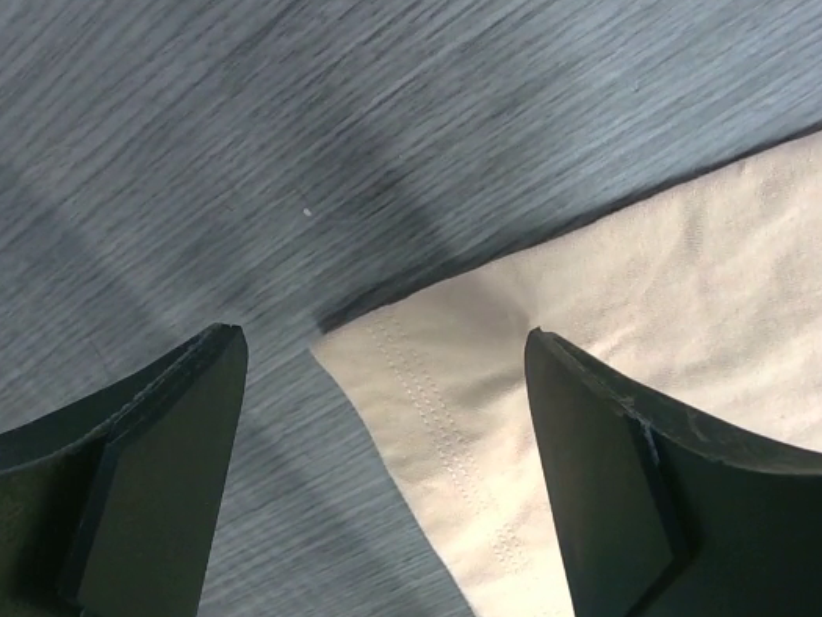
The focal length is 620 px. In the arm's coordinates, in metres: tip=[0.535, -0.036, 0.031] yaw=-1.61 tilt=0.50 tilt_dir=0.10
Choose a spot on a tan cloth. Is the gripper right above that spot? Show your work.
Tan cloth: at (738, 292)
Going straight down, the gripper lands at: (387, 318)
Gap right in the image ≈ 0.088 m
Gap up in the image ≈ 0.010 m
Image right, in the arm's axes = (cos(yaw), sin(yaw)) = (cos(-1.61), sin(-1.61)) = (-0.039, -0.999)
Image up, in the arm's axes = (-sin(yaw), cos(yaw)) = (0.999, -0.039)
Move = gap right * image right + gap up * image up = 0.088 * (-0.039, -0.999) + 0.010 * (0.999, -0.039) = (0.007, -0.088) m
Target = tip + move = (0.535, -0.036) + (0.007, -0.088) = (0.542, -0.124) m
Length of the move = sqrt(0.007^2 + (-0.088)^2) = 0.088 m
Lined up (within 0.02 m)? 0.088 >= 0.02, so no
